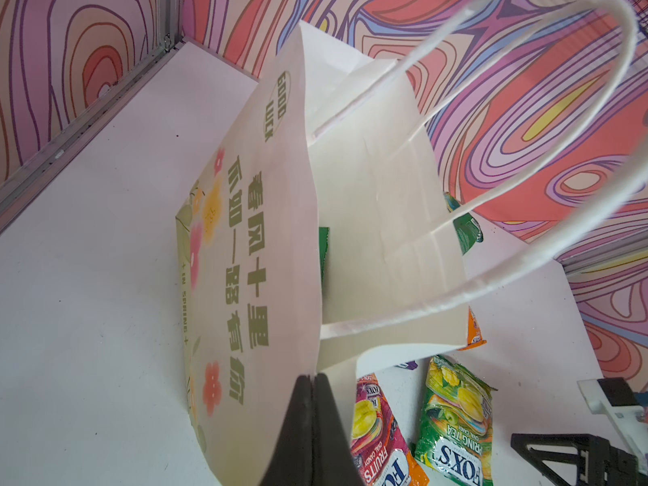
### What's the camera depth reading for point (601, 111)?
56.7cm

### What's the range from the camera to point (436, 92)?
57.0cm

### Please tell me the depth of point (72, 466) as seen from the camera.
21.7cm

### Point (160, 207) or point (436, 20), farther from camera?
point (436, 20)

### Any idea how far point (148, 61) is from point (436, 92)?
56.7cm

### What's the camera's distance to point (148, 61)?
48.2cm

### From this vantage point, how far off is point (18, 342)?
22.9cm

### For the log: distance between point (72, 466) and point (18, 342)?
11.4cm

